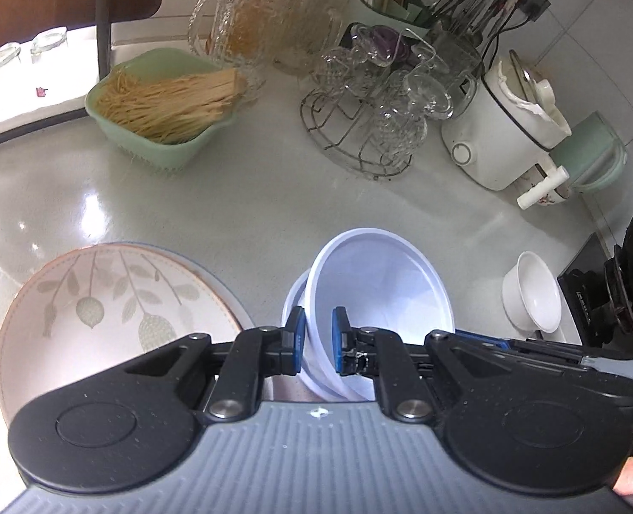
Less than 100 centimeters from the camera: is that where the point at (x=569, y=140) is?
yes
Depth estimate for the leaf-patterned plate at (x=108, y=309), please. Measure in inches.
about 7.5 inches
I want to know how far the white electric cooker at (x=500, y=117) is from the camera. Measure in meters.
about 0.376 meters
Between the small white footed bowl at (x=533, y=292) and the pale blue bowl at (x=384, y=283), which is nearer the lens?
the pale blue bowl
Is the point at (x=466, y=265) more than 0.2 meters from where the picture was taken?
yes
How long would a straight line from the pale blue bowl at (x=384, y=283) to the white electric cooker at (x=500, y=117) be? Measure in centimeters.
about 35.0 centimeters
